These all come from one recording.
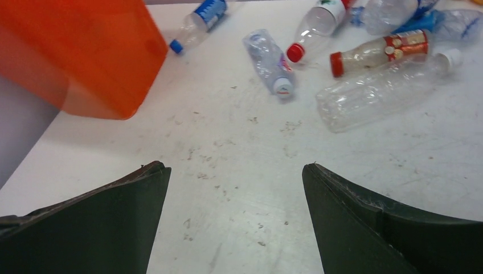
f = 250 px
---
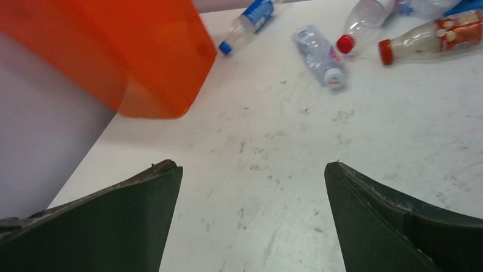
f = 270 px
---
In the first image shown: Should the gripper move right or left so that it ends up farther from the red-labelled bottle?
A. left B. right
A.
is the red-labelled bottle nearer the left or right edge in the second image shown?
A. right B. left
A.
